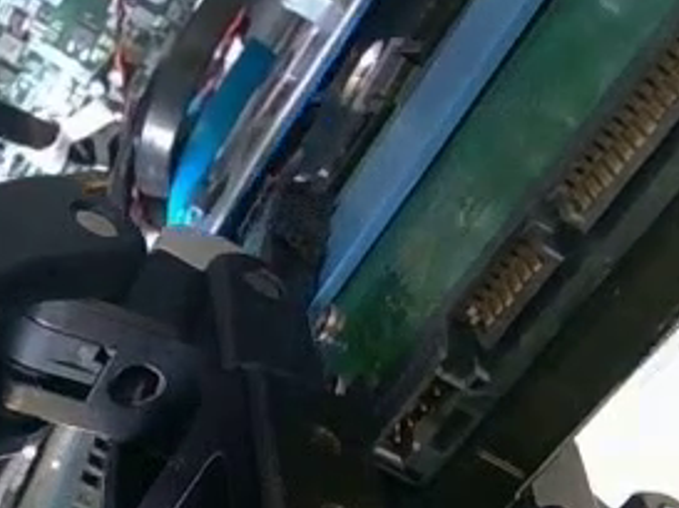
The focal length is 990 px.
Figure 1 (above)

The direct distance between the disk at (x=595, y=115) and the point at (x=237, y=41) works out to 13.8 centimetres.
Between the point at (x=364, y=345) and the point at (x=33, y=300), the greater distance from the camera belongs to the point at (x=364, y=345).
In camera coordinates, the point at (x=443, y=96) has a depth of 12.6 centimetres.
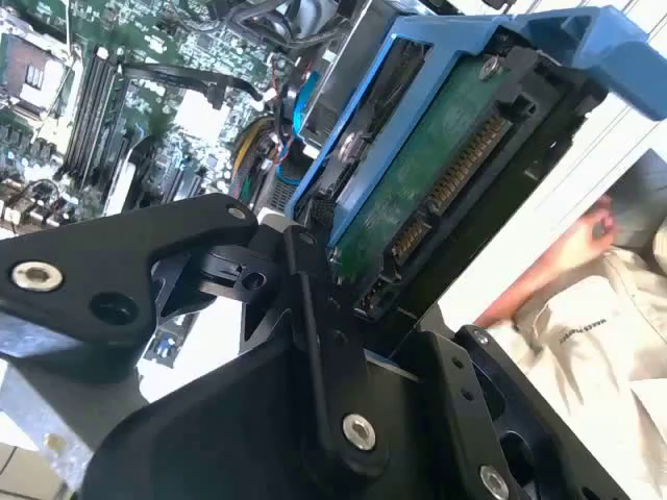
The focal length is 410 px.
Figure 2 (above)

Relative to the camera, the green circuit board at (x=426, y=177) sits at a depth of 10.9 centimetres.
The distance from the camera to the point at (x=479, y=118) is 9.7 centimetres.
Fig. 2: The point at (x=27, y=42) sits 38.3 centimetres from the camera.
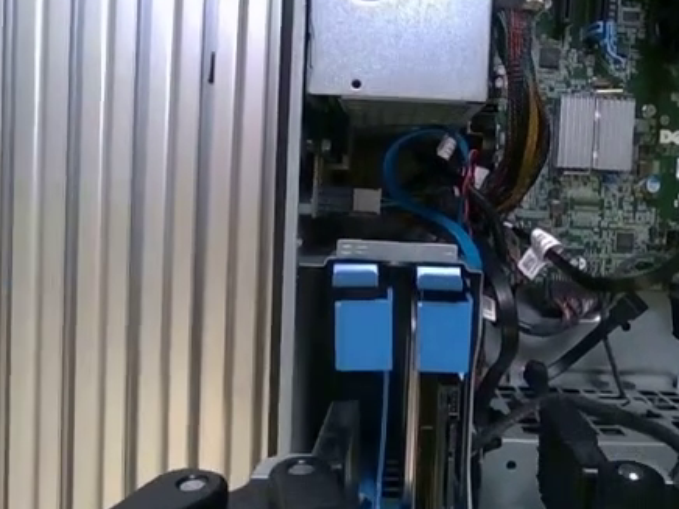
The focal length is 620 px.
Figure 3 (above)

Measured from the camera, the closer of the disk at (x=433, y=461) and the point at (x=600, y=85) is the disk at (x=433, y=461).
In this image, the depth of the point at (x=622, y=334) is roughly 36.9 centimetres.
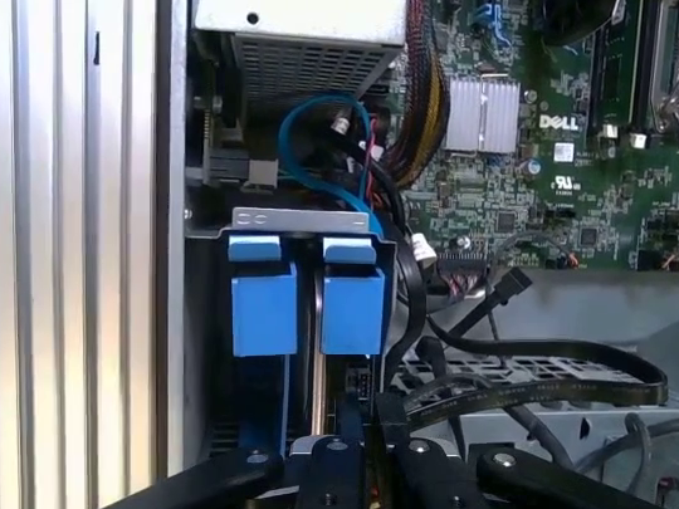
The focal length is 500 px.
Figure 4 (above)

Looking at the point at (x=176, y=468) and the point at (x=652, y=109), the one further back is the point at (x=652, y=109).
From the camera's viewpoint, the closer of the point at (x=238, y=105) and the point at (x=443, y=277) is the point at (x=238, y=105).
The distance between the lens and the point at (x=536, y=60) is 30.6 centimetres.
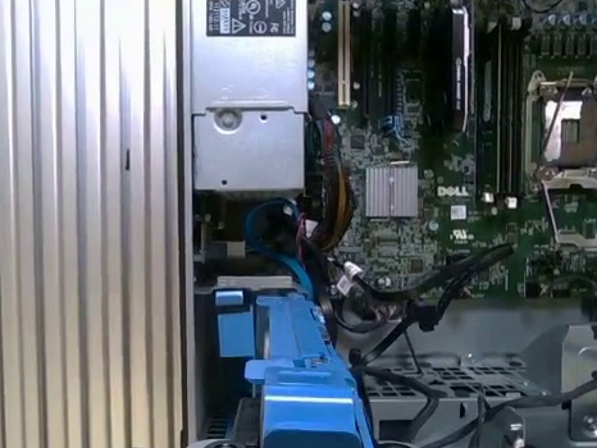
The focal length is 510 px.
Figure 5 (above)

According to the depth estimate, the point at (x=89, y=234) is 43.9 centimetres from the camera.
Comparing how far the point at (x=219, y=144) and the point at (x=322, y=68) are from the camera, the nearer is the point at (x=219, y=144).
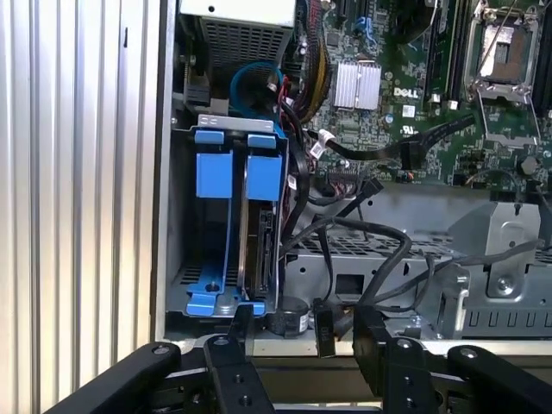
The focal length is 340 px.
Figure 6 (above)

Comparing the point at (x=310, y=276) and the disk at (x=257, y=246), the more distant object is the point at (x=310, y=276).
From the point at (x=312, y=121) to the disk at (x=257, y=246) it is 17.4 centimetres.
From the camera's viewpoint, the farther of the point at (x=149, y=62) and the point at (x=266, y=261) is the point at (x=149, y=62).
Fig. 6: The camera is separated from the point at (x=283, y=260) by 27.1 centimetres.
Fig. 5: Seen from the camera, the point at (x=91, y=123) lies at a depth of 44.2 centimetres.
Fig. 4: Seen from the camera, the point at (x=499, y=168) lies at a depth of 31.1 centimetres.
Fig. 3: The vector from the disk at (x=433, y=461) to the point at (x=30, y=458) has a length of 28.5 centimetres.
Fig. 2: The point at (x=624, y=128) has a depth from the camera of 45.1 centimetres.
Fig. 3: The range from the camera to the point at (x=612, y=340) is 37.0 centimetres.
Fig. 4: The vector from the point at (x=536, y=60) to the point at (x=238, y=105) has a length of 20.6 centimetres.
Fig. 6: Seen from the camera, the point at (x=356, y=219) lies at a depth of 36.6 centimetres.
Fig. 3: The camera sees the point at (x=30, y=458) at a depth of 40.2 centimetres.
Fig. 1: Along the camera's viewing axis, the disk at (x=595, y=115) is 9.8 centimetres out.
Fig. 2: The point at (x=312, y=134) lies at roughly 30.6 centimetres from the camera.
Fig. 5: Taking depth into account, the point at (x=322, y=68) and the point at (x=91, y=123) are 20.6 centimetres apart.
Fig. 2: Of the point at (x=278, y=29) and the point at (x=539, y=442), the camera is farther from the point at (x=278, y=29).
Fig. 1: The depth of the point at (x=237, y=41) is 22.2 centimetres.
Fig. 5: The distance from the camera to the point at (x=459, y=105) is 37.2 centimetres.
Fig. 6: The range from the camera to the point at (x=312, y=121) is 34.0 centimetres.
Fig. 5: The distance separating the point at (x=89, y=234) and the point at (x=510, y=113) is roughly 37.7 centimetres.
